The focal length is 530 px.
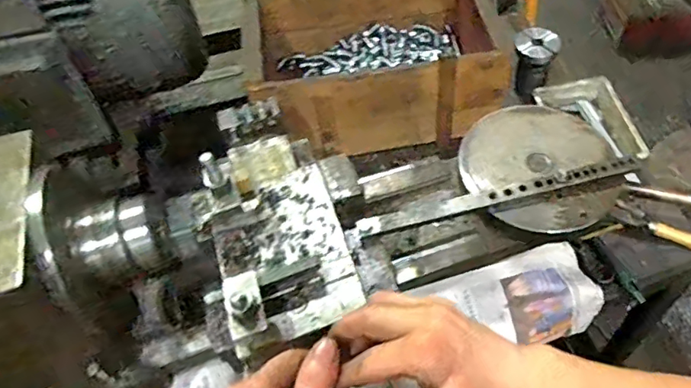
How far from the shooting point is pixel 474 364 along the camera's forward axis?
0.292 meters

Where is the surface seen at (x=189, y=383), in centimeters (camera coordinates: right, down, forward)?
(-16.6, 20.8, 62.0)

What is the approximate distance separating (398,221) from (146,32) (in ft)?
1.297

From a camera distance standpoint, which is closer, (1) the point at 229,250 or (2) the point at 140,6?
(1) the point at 229,250

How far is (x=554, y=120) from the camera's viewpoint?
24.97 inches

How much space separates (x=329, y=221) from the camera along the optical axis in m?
0.525

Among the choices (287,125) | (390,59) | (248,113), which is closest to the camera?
(248,113)

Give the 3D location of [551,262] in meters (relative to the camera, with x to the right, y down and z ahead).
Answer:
(0.274, 0.091, 0.672)

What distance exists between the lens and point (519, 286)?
24.75 inches

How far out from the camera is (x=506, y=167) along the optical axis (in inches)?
23.98

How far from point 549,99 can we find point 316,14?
1.334 feet

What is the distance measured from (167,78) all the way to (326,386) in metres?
0.528

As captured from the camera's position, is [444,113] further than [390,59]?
No

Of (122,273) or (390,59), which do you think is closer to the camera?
(122,273)

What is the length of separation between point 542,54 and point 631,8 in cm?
157.0

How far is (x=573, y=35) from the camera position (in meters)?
2.228

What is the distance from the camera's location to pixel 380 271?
21.65 inches

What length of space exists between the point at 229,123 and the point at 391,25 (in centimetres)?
38.5

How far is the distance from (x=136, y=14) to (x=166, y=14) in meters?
0.037

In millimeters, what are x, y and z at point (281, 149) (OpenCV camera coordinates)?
(-71, -51, 642)

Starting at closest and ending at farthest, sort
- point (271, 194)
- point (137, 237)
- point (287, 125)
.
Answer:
1. point (137, 237)
2. point (271, 194)
3. point (287, 125)

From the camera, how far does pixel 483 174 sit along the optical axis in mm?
608

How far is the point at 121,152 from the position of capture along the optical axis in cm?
76.9
